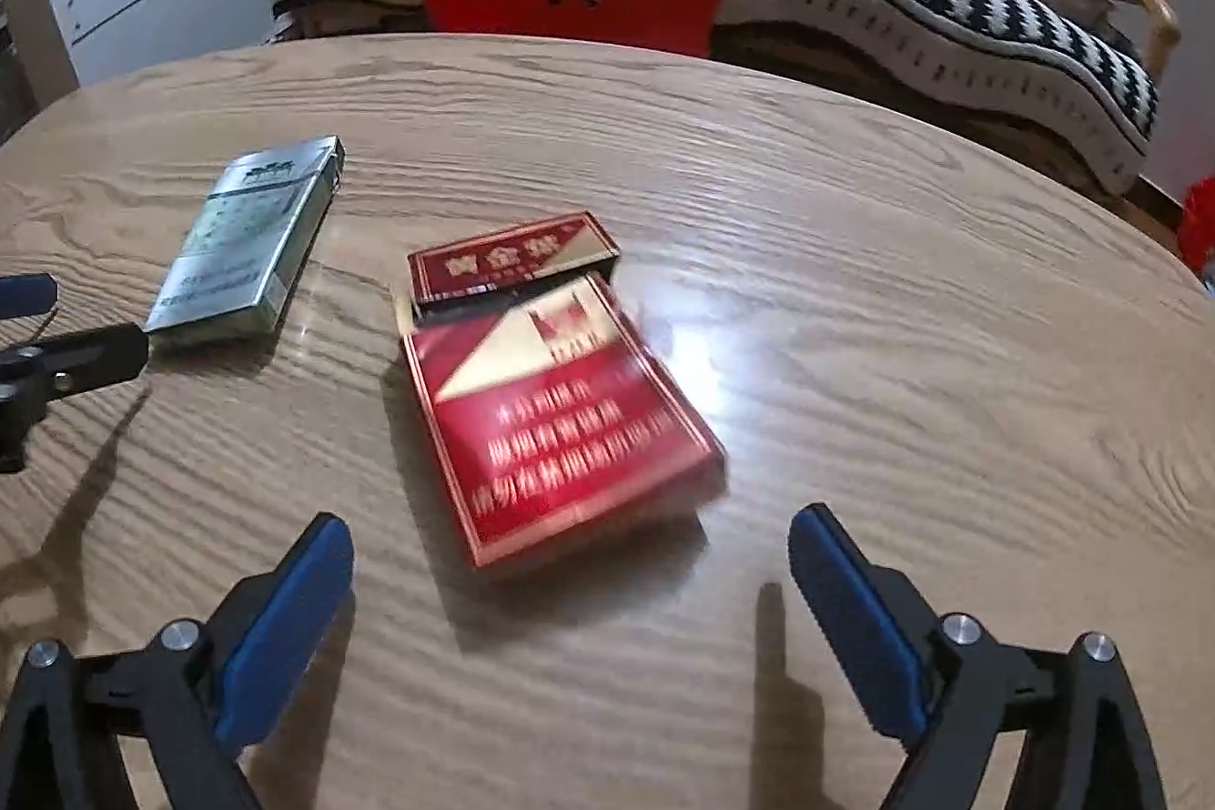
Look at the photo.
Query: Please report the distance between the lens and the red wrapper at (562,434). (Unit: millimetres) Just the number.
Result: 113
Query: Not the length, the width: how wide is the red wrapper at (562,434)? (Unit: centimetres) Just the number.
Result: 5.3
